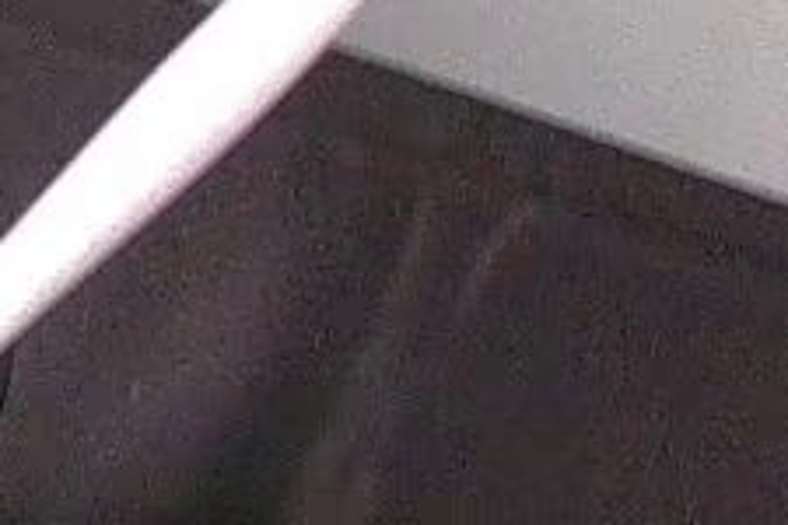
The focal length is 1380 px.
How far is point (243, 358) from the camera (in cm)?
33.6
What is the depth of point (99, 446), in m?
0.31
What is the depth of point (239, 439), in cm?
32.0
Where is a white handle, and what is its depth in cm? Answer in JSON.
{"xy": [232, 68], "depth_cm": 16.8}
